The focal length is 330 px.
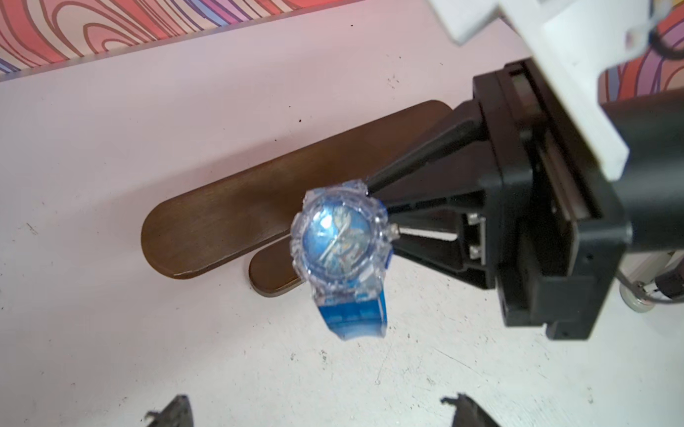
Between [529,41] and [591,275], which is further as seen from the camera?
[591,275]

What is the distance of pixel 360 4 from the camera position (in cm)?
61.2

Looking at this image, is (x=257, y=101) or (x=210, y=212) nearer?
(x=210, y=212)

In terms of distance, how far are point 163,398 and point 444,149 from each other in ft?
0.957

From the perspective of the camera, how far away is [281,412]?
286 millimetres

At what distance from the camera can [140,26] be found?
0.469m

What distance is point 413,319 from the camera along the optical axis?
35.4 centimetres

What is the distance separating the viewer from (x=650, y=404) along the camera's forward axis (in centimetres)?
36.5

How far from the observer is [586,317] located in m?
0.127

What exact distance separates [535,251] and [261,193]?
148 millimetres

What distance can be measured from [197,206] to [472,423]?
169 millimetres

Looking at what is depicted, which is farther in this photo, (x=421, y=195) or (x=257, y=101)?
(x=257, y=101)

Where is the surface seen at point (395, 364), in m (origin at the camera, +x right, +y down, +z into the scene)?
(0.053, 0.140, 0.328)

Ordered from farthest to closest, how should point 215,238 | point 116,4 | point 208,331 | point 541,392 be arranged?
point 116,4, point 541,392, point 208,331, point 215,238

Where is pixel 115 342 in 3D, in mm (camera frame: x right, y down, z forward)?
(-206, 110, 282)

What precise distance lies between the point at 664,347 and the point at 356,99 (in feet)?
1.543

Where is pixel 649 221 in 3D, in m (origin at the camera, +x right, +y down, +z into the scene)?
(0.105, 0.003, 0.122)

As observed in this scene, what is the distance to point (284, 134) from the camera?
1.437 ft

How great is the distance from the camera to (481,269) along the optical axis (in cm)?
15.0

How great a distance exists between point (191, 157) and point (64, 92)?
0.184 m

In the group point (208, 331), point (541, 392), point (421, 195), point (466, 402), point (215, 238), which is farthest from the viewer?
point (541, 392)

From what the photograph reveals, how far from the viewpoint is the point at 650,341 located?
15.84 inches

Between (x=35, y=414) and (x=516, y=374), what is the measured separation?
439 mm
